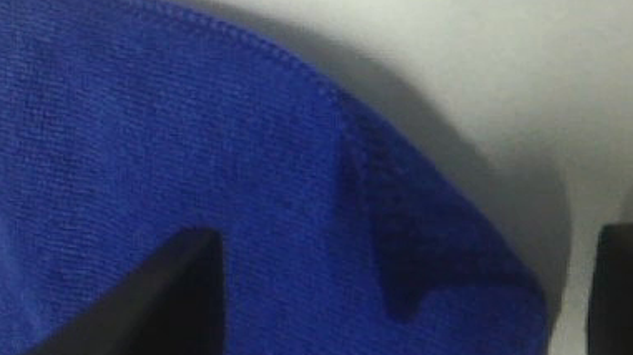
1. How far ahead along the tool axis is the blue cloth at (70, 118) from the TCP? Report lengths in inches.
About 2.0 in.
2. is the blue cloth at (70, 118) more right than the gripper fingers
No.
